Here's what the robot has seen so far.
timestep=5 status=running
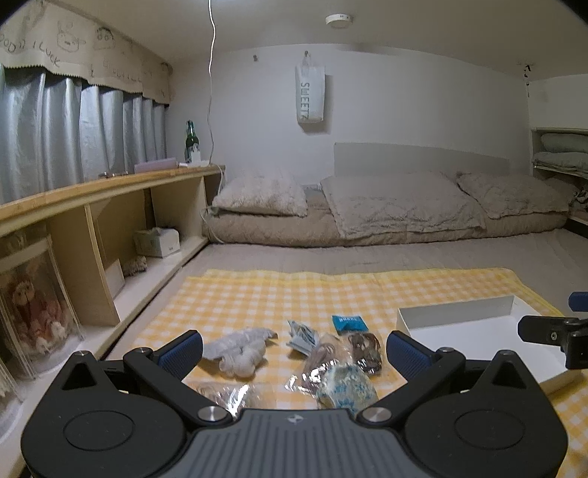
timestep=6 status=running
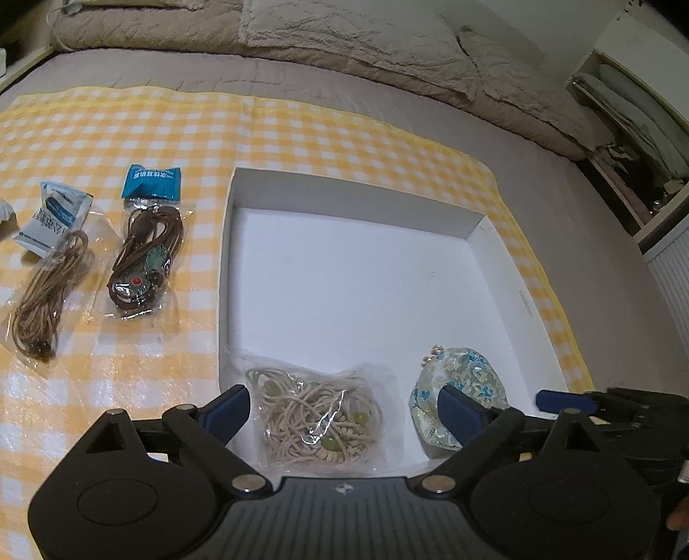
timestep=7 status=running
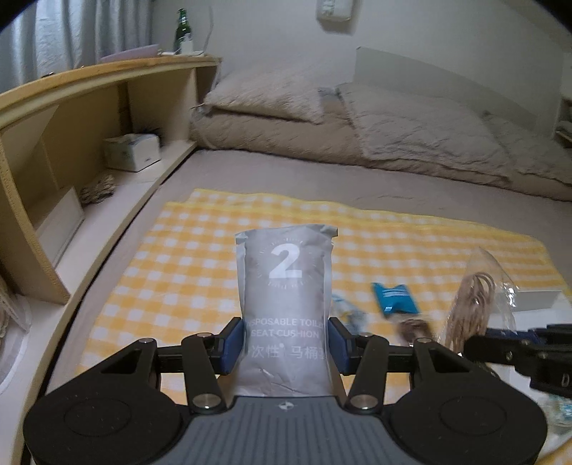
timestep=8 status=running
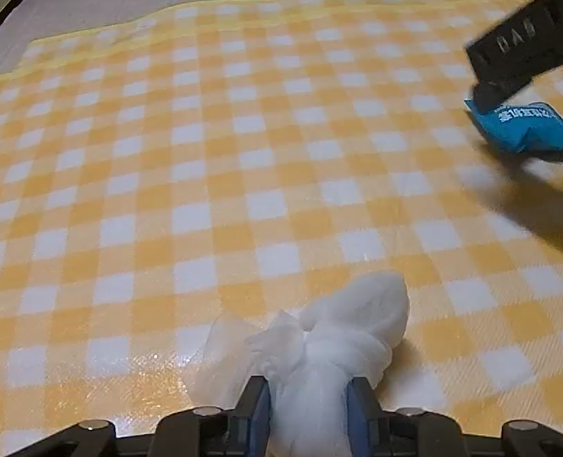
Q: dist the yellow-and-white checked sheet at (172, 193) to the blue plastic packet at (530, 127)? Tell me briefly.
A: Just about 8.3in.
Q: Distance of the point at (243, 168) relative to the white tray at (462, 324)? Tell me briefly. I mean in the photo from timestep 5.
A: Looks like 48.5in.
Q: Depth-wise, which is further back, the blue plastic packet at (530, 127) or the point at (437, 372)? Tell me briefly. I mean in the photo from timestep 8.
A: The blue plastic packet at (530, 127) lies farther out.
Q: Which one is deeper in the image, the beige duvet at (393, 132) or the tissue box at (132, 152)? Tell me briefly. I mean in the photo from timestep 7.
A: The farther one is the beige duvet.
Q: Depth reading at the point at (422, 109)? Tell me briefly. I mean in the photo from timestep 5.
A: Somewhere near 51.3in.
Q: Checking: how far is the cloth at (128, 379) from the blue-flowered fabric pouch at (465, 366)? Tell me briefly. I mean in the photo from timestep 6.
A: Best guess: 10.1in.
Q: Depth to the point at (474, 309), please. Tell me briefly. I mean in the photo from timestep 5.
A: Around 19.7in.
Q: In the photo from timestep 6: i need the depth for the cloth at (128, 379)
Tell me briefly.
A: The cloth at (128, 379) sits about 7.4in away.
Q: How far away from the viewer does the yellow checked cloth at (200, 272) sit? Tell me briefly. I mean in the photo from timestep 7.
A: Estimated at 15.0in.
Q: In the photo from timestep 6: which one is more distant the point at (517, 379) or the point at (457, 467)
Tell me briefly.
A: The point at (517, 379) is deeper.
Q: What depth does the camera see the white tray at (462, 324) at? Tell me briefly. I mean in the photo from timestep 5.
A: Estimated at 19.6in.
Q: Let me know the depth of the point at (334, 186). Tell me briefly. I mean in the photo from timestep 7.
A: Depth: 25.9in.
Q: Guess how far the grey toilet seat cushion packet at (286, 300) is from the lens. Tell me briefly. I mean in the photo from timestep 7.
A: The grey toilet seat cushion packet at (286, 300) sits about 5.8in away.
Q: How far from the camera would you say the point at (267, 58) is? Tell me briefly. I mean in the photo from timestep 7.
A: Estimated at 34.6in.
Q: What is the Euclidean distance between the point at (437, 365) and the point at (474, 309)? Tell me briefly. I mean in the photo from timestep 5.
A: It comes to 21.9in.
